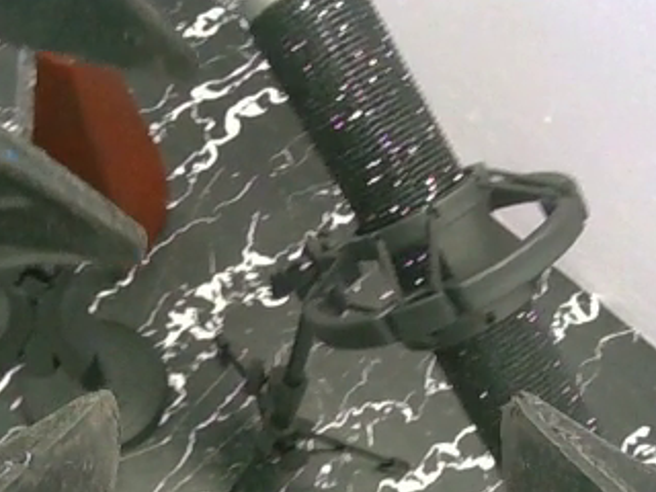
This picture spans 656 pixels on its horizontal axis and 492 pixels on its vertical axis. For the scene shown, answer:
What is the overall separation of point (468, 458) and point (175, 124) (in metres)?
0.396

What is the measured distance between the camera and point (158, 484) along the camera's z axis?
57.9 cm

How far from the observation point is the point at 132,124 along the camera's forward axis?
0.605m

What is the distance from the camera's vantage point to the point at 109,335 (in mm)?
628

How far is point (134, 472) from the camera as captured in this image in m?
0.580

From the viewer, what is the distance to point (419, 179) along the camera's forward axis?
0.816 feet

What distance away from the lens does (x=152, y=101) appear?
76.0 cm

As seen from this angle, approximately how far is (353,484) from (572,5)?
1.249 ft

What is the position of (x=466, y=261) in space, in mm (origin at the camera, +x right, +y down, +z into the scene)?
(41, 5, 239)

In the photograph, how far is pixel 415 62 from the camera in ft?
2.330

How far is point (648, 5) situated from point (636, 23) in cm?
1.6

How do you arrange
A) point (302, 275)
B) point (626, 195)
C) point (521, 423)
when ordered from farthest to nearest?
1. point (626, 195)
2. point (302, 275)
3. point (521, 423)

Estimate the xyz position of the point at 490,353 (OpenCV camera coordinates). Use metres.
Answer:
(0.052, 0.034, 0.254)

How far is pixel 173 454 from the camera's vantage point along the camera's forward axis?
1.942 feet

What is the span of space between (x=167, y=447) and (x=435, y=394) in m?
0.217

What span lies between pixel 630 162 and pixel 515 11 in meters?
0.143

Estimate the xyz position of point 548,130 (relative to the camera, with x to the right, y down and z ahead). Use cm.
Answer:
(17.6, -9.2, 65.4)

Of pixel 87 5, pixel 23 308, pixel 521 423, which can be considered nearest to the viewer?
pixel 521 423

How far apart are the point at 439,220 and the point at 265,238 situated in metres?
0.465

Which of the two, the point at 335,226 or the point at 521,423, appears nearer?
the point at 521,423

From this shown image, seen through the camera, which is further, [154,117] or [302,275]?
[154,117]

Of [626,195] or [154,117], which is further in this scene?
[154,117]

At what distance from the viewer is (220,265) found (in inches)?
26.78
